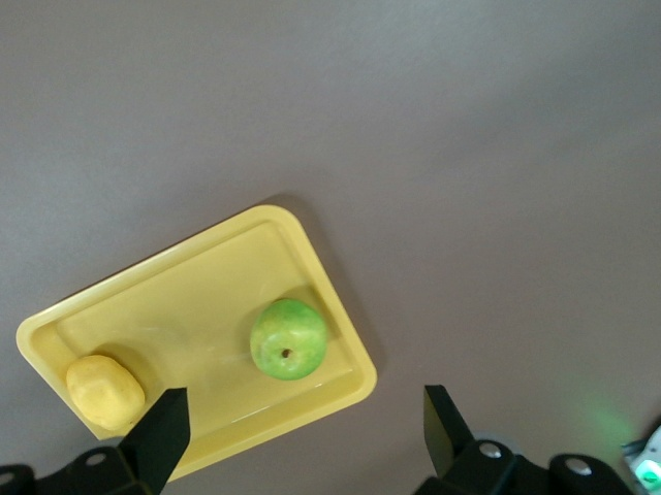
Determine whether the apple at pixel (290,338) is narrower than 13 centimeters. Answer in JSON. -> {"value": true}
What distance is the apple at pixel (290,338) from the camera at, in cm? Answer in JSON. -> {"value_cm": 39.4}
